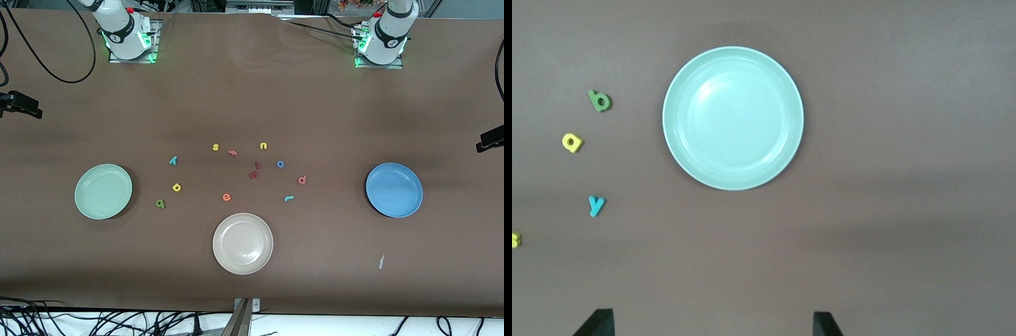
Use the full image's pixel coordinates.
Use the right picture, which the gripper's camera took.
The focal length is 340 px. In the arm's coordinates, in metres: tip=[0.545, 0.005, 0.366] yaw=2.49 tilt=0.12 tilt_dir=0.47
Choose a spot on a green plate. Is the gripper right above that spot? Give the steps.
Green plate: pixel (733, 118)
Going straight down, the gripper lands at: (741, 184)
Error right in the picture ≈ -0.010 m
Error up in the picture ≈ 0.096 m
Picture right, in the arm's axes = (cos(yaw), sin(yaw)) = (cos(2.49), sin(2.49)) = (-0.795, 0.606)
Picture up, in the arm's axes = (-sin(yaw), cos(yaw)) = (-0.606, -0.795)
Move = error right × picture right + error up × picture up = -0.010 × (-0.795, 0.606) + 0.096 × (-0.606, -0.795) = (-0.050, -0.082) m
Goal = tip + move = (0.545, 0.005) + (-0.050, -0.082) = (0.495, -0.077) m
Length of the move = √((-0.050)² + (-0.082)²) = 0.096 m
Lined up (within 0.02 m)? 0.096 ≥ 0.02, so no
